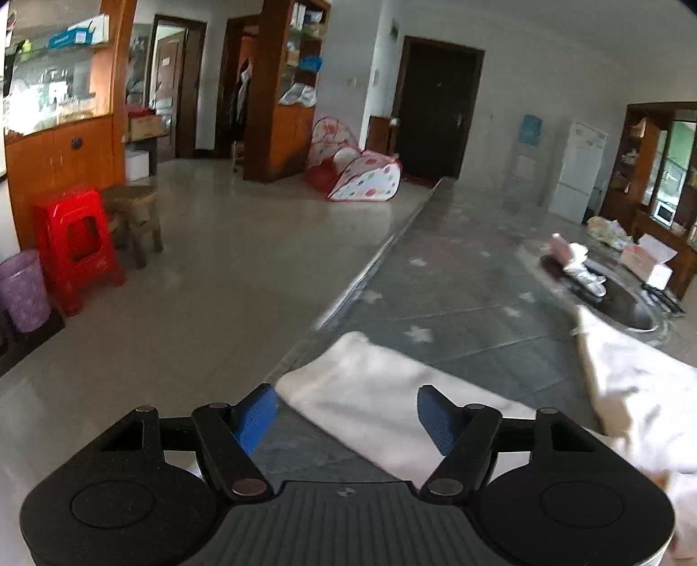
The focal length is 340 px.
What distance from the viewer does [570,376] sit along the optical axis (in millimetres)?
238

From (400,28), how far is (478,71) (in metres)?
1.181

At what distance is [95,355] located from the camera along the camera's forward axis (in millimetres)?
965

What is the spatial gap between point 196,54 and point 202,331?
414.1cm

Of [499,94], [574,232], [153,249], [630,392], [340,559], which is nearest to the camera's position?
[340,559]

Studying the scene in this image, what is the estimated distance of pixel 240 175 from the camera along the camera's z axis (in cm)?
336.4

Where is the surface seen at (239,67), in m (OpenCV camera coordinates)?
(-1.343, -2.714, 3.389)

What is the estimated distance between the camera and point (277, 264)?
1.746 meters

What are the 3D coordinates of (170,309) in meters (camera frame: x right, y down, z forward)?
(-0.756, 0.103, 1.284)

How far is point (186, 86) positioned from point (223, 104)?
70.7 centimetres

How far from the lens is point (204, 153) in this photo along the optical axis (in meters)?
3.957

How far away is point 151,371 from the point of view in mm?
978

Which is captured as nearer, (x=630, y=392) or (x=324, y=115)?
(x=630, y=392)

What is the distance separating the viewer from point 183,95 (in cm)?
359.5

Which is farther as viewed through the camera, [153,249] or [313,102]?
[313,102]

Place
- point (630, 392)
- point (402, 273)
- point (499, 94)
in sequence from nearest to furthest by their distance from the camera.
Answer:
1. point (630, 392)
2. point (402, 273)
3. point (499, 94)

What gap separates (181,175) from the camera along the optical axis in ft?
10.626

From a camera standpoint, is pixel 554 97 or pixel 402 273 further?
pixel 554 97

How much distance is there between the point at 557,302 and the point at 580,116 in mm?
4417

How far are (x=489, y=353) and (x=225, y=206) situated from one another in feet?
8.314

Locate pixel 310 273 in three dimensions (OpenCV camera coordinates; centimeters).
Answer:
(-19.3, -5.1, 171.8)

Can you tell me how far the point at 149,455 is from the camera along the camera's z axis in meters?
0.060

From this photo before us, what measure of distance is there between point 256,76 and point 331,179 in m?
1.303
